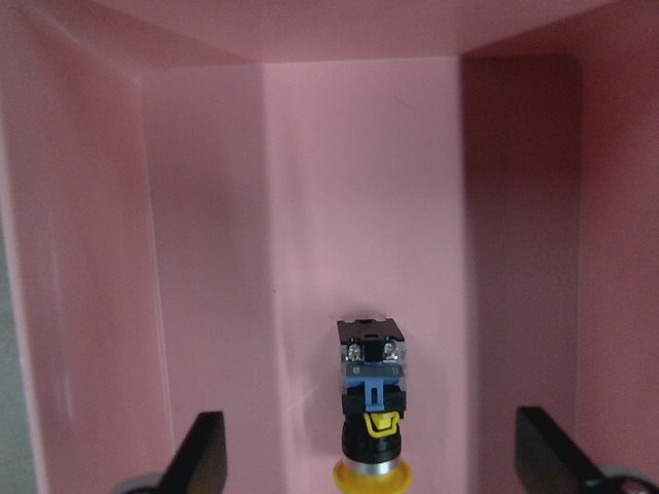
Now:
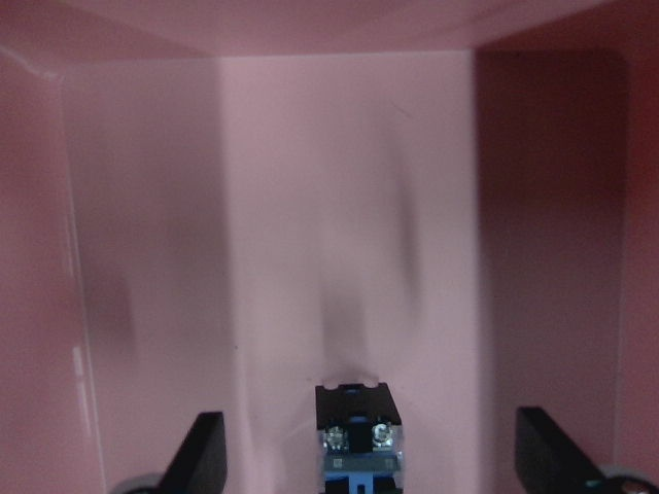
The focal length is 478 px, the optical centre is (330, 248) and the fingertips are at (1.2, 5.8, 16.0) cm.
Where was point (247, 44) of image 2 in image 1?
[284, 54]
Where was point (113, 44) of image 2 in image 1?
[184, 55]
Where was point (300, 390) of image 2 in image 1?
[324, 325]
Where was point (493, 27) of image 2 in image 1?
[475, 37]
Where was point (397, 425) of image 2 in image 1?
[402, 342]
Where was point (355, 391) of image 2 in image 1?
[368, 323]
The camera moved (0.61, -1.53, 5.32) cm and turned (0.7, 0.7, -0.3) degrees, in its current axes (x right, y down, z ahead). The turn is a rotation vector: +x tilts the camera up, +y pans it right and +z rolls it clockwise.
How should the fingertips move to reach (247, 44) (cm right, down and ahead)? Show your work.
Same point in image 1: (284, 54)
Lens distortion: small
With the camera's turn undone = (284, 54) rotated by (-0.7, -0.7, 0.3) degrees = (279, 60)
Parallax in x = 279 - 247 = 32 px
Pixels from centre = 279 - 330 = -51 px
Depth = (focal length × move right - pixels from centre × move ahead) / parallax = (478 × 0.61 - (-51) × 5.32) / 32 = (291.58 - (-271.32)) / 32 = 562.9 / 32 = 17.6 cm
Right of the camera = (x - centre x) × depth / focal length = (247 - 330) × 17.6 / 478 = -3.1 cm
Down from the camera = (y - centre y) × depth / focal length = (44 - 248) × 17.6 / 478 = -7.5 cm
From the fingertips = (right, down, depth) - fingertips = (-3.1, -7.5, 17.6) - (1.2, 5.8, 16.0) = (-4.3, -13.3, 1.6) cm
Would closing now pinch that exact spot? no
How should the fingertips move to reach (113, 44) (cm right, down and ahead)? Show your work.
Same point in image 1: (184, 55)
Lens distortion: small
With the camera's turn undone = (184, 55) rotated by (-0.7, -0.7, 0.3) degrees = (179, 60)
Parallax in x = 179 - 113 = 66 px
Pixels from centre = 179 - 330 = -151 px
Depth = (focal length × move right - pixels from centre × move ahead) / parallax = (478 × 0.61 - (-151) × 5.32) / 66 = (291.58 - (-803.32)) / 66 = 1094.9 / 66 = 16.6 cm
Right of the camera = (x - centre x) × depth / focal length = (113 - 330) × 16.6 / 478 = -7.5 cm
Down from the camera = (y - centre y) × depth / focal length = (44 - 248) × 16.6 / 478 = -7.1 cm
From the fingertips = (right, down, depth) - fingertips = (-7.5, -7.1, 16.6) - (1.2, 5.8, 16.0) = (-8.7, -12.9, 0.6) cm
Would closing now pinch that exact spot? no
